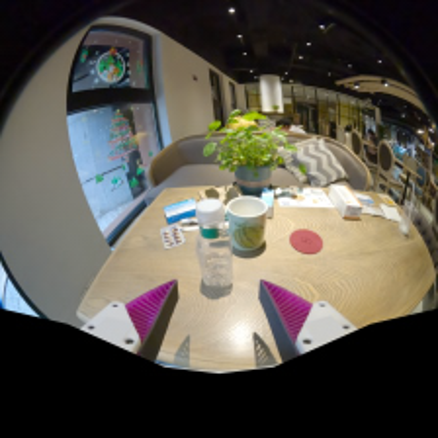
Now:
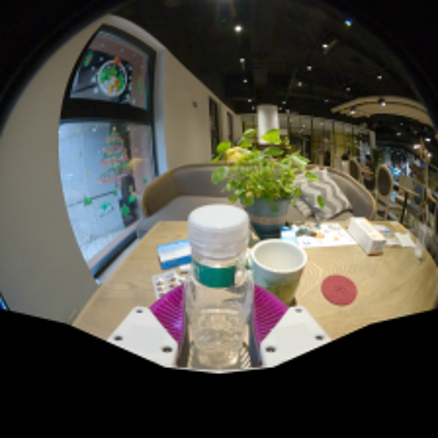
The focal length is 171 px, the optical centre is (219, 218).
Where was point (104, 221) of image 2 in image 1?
[114, 195]
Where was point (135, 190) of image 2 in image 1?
[142, 163]
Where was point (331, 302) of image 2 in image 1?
[296, 249]
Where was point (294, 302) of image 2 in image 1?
[264, 245]
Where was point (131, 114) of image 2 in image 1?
[133, 95]
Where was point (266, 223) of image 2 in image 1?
[251, 186]
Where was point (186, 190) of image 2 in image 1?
[190, 159]
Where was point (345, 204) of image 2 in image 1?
[340, 173]
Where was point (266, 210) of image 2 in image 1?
[250, 175]
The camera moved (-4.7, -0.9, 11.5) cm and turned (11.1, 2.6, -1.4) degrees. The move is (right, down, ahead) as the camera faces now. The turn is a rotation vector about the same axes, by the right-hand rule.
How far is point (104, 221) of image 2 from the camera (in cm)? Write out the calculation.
In image 1: (114, 195)
Lens distortion: too large to triangulate
Estimated depth ~ 98.7 cm
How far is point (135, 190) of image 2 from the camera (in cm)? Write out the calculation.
In image 1: (142, 163)
Lens distortion: too large to triangulate
Estimated depth ~ 136.8 cm
